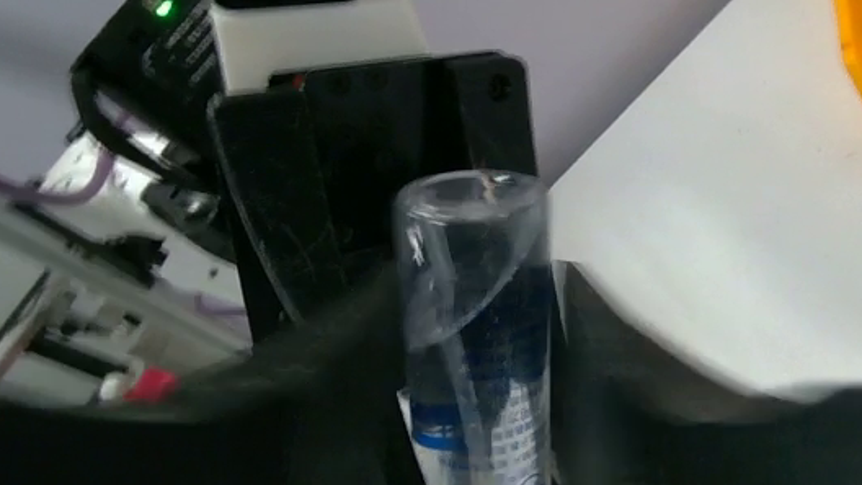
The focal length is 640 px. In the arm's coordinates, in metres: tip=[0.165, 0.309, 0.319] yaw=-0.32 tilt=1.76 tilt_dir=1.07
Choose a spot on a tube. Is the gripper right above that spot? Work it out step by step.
Tube: at (474, 299)
Going straight down, the gripper lands: below the picture
Gap right in the picture ≈ 0.012 m
Gap up in the picture ≈ -0.023 m, ignoring height (the point only appears above the landing spot because of the viewpoint)
Picture right, in the arm's axes = (cos(yaw), sin(yaw)) = (cos(-0.32), sin(-0.32)) = (0.949, -0.315)
Picture up, in the arm's axes = (-sin(yaw), cos(yaw)) = (0.315, 0.949)
Move = gap right × picture right + gap up × picture up = 0.012 × (0.949, -0.315) + (-0.023) × (0.315, 0.949) = (0.004, -0.026) m
New position = tip + move = (0.165, 0.309) + (0.004, -0.026) = (0.169, 0.283) m
Distance to move = √(0.004² + (-0.026)²) = 0.026 m
Lined up (within 0.02 m)? 0.026 ≥ 0.02, so no
